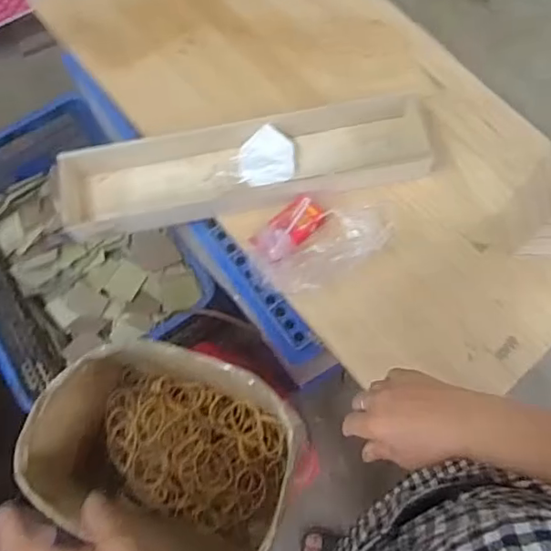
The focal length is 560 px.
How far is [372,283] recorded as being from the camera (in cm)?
91.0

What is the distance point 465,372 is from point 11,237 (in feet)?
3.487

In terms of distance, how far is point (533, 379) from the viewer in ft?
4.297

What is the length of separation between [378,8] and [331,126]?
314 millimetres

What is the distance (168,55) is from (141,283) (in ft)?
1.775

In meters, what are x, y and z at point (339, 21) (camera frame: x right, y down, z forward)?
(0.131, -0.521, 1.112)

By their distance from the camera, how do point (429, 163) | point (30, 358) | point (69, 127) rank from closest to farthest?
point (429, 163), point (30, 358), point (69, 127)

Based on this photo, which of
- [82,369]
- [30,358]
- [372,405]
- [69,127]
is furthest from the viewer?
[69,127]

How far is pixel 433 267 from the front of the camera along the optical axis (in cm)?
94.0

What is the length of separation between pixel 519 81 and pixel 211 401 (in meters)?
1.466

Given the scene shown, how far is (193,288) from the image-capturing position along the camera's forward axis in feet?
4.408

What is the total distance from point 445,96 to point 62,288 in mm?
973

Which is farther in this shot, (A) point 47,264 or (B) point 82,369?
(A) point 47,264

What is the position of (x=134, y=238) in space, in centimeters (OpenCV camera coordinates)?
(-33.5, -9.1, 135.1)

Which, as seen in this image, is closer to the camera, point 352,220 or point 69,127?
point 352,220

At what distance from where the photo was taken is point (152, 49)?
1.121m

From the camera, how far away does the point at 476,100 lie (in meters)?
1.029

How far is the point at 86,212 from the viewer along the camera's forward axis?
3.378 feet

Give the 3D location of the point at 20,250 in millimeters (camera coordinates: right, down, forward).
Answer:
(-605, -61, 1363)

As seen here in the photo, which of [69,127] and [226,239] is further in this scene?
[69,127]

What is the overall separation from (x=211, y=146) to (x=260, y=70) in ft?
0.619

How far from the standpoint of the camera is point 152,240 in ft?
4.514

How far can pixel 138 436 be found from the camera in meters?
0.804
